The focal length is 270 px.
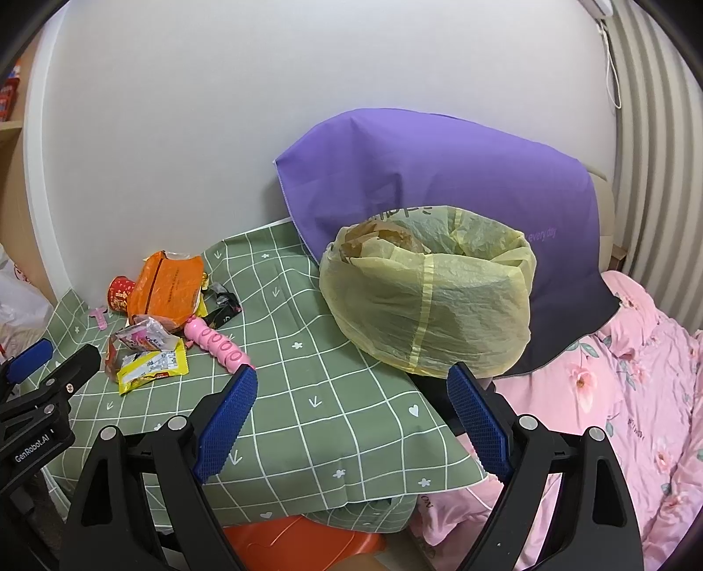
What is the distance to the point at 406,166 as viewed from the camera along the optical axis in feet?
1.46

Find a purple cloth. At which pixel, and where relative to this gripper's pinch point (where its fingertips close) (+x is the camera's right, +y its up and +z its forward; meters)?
(440, 184), offset (0.161, 0.246, 0.333)

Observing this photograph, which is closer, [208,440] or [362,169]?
[208,440]

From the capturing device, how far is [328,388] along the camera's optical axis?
1.021 ft

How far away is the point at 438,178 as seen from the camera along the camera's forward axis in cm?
46.1

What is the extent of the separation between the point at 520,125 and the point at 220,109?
816 millimetres

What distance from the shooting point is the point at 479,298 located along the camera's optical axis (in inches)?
9.94

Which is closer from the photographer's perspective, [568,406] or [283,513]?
[283,513]

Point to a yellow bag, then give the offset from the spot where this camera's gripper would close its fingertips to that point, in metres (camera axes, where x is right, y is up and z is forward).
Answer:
(430, 298), offset (0.074, 0.033, 0.128)

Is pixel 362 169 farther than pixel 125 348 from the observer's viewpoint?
Yes

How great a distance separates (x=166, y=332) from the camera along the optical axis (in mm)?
310

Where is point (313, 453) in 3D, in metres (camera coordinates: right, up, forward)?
(-0.042, -0.167, 0.250)

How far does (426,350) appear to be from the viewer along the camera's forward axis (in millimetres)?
287

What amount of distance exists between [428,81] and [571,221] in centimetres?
55.7

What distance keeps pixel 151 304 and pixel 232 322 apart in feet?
0.46

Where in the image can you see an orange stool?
(299, 544)

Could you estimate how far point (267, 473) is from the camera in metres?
0.23

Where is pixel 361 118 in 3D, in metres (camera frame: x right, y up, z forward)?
(0.015, 0.346, 0.448)

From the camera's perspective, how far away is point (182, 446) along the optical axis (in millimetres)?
62

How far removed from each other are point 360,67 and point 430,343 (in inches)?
21.53
